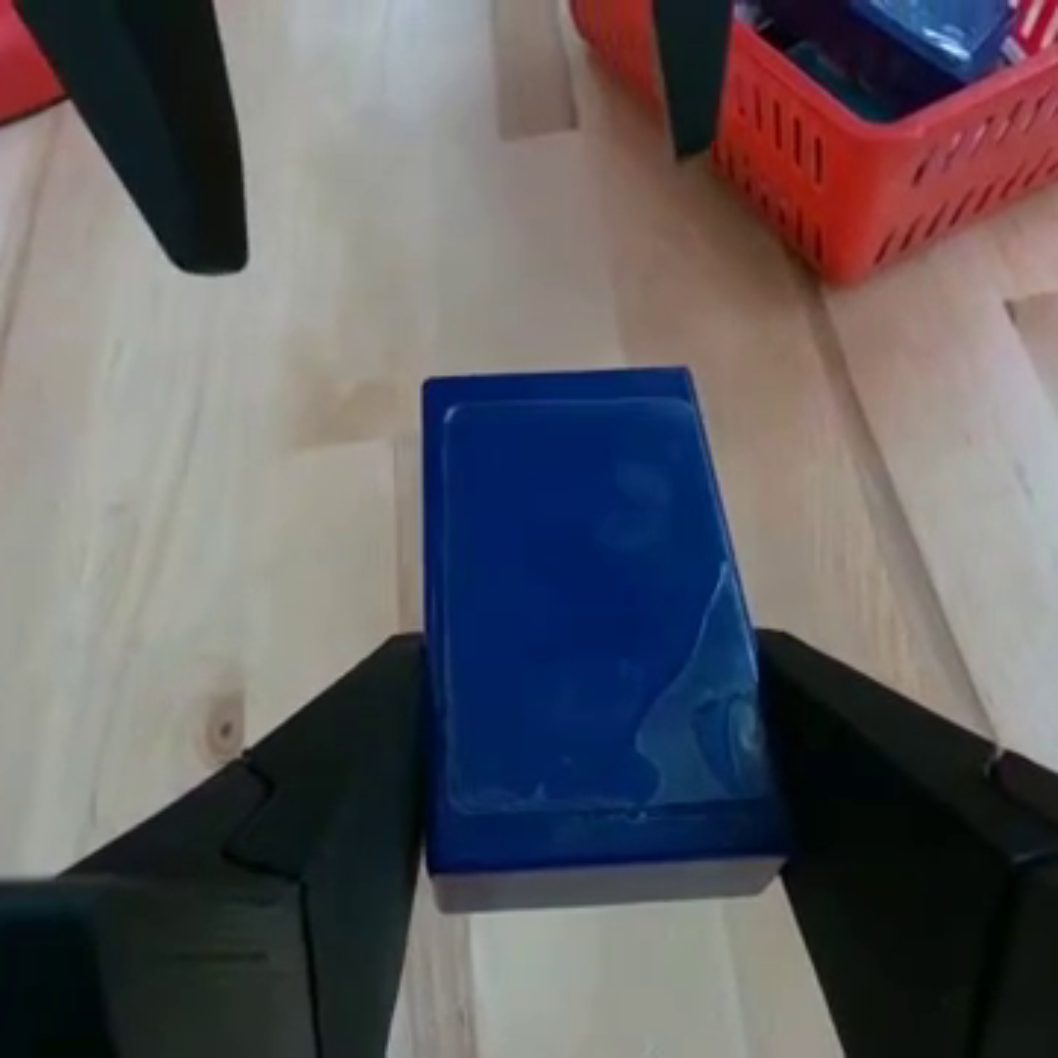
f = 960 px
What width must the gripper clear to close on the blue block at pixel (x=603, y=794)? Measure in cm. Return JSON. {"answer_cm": 3.3}
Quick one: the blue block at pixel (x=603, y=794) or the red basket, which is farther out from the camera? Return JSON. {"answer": "red basket"}
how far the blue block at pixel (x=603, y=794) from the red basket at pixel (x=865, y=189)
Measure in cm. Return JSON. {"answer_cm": 15.3}
